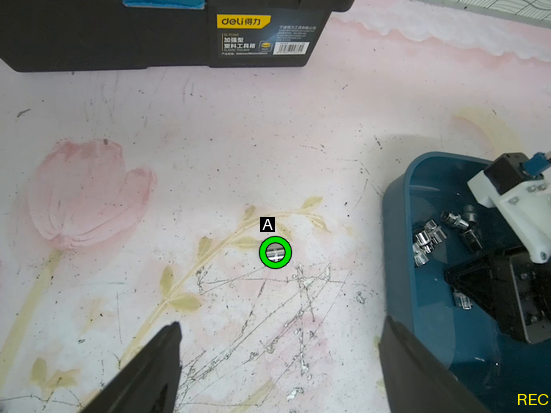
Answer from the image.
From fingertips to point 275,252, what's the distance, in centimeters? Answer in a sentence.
The straight-line distance between the gripper tips and point 275,252 is 18.3 centimetres.

